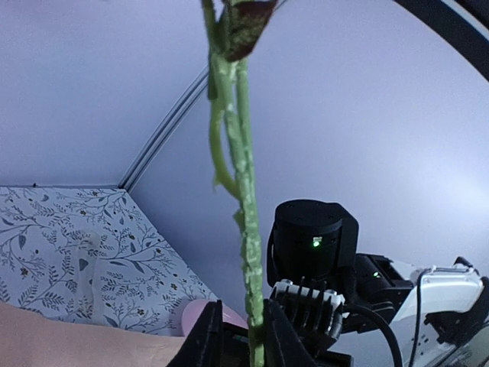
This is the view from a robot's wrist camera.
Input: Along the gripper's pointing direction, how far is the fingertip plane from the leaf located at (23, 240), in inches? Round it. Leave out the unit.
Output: 7
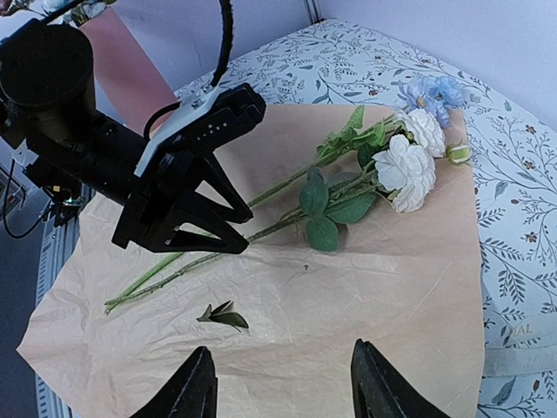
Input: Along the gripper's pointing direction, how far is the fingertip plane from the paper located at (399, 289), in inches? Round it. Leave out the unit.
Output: 5
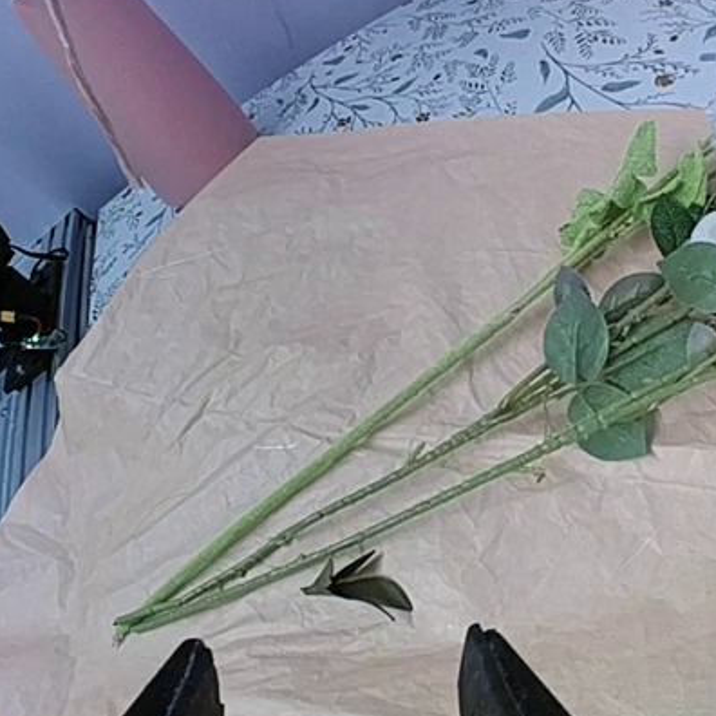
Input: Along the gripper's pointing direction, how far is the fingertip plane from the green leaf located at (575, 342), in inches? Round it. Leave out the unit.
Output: 7
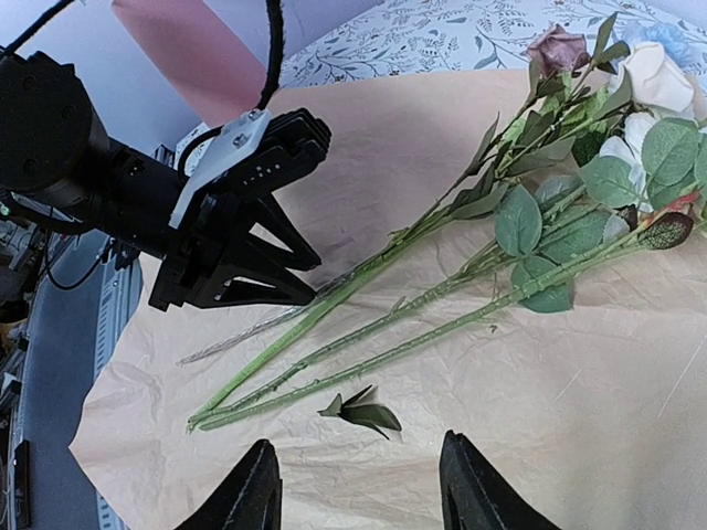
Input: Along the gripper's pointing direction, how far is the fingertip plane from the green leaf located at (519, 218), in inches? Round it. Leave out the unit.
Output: 6
